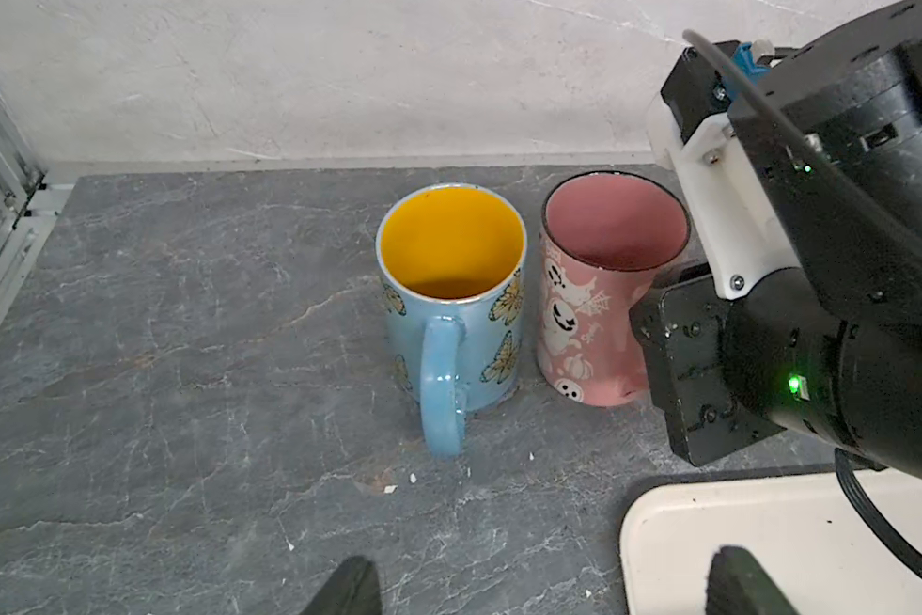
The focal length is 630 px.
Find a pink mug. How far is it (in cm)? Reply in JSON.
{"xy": [612, 223], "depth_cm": 39.3}
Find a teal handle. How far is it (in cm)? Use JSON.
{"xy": [443, 399], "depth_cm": 31.6}
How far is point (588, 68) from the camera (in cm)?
55.4
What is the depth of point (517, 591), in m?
0.344
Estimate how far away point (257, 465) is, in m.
0.379
